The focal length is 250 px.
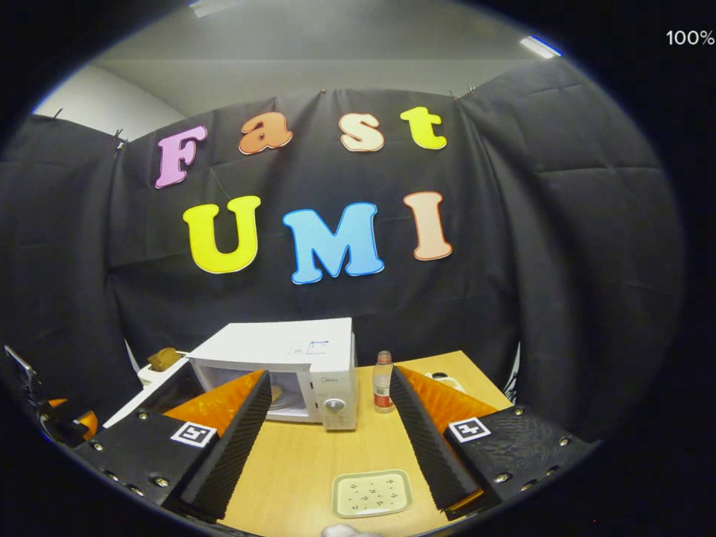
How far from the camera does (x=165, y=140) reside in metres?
0.657

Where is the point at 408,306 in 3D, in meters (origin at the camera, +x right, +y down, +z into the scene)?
(0.196, 0.166, 0.898)

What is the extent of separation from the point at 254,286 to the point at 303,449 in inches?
25.31

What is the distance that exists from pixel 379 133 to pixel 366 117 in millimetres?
101

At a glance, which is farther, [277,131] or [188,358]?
[277,131]

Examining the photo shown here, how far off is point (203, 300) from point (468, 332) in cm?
108.7

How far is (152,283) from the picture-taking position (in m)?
0.707

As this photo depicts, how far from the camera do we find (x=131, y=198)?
647 millimetres

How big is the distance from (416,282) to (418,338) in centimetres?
25.7

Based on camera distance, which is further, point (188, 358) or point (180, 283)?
point (180, 283)

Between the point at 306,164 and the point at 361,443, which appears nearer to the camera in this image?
the point at 361,443

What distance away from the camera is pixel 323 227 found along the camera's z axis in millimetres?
837

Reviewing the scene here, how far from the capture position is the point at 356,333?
0.892 m

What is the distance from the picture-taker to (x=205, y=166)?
2.387 feet

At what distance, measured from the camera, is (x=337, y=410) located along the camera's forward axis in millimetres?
429

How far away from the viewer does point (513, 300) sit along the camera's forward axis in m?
0.827

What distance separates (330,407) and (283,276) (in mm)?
553

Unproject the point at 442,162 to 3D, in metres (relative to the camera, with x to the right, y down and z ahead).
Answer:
(0.362, -0.492, 0.856)

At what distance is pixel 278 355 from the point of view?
0.470m

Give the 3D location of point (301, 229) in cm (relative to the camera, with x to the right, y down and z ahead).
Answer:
(-19.8, -15.9, 82.5)

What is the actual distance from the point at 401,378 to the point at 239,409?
93mm
